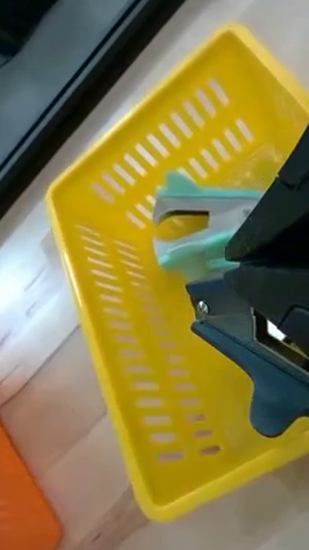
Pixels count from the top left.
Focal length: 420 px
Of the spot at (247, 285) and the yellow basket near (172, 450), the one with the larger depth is the yellow basket near (172, 450).
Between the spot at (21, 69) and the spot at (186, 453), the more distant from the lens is the spot at (21, 69).
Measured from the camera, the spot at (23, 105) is 2145mm away.
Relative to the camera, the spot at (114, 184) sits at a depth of 208mm.
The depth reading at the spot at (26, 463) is 236mm.
